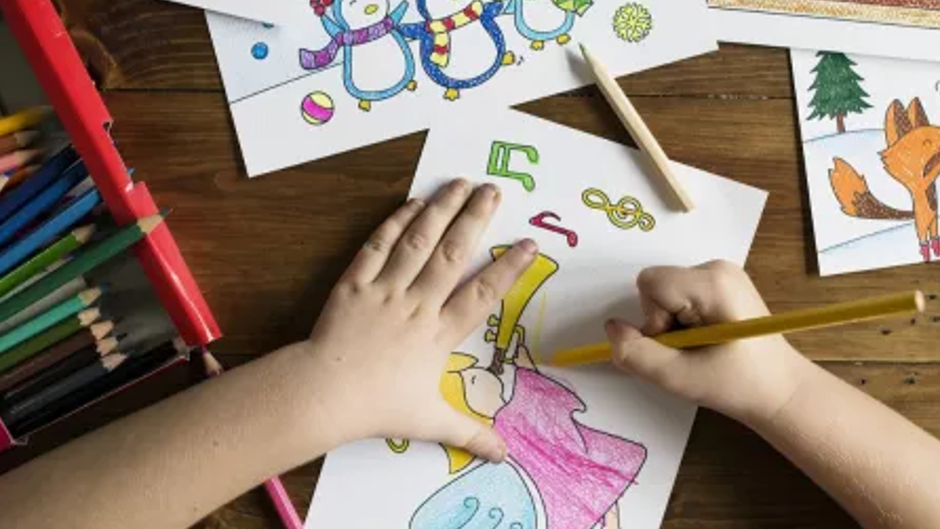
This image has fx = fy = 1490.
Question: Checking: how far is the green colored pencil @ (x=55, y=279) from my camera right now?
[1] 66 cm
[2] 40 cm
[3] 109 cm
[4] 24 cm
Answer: [1] 66 cm

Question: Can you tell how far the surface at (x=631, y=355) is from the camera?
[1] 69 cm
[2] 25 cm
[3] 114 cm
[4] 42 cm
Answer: [1] 69 cm

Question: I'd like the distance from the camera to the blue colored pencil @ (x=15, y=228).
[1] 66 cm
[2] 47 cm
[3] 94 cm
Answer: [1] 66 cm

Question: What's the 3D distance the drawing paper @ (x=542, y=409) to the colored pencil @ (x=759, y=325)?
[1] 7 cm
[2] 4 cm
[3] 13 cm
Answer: [3] 13 cm

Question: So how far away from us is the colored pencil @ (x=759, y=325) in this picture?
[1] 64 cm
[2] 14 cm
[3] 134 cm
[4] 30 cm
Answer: [1] 64 cm

